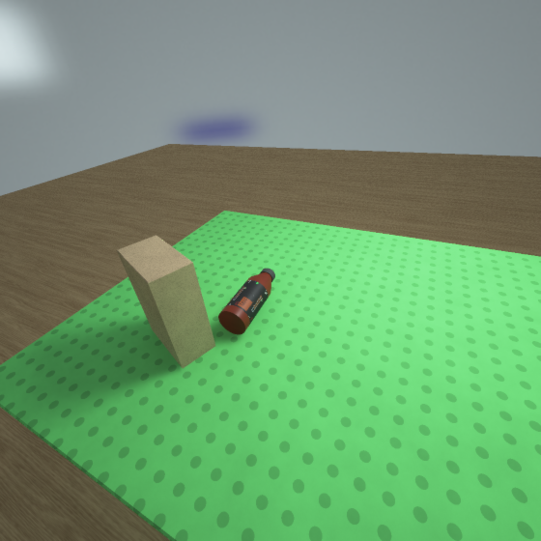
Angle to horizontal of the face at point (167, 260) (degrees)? 0°
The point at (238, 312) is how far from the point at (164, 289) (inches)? 5.2 inches
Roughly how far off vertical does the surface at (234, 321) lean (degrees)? 1°
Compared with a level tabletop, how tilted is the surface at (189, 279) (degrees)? 90°
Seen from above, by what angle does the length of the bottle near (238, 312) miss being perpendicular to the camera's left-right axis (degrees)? 27°
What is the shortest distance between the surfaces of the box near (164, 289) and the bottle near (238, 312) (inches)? 1.0 inches
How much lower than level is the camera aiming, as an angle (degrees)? 35°
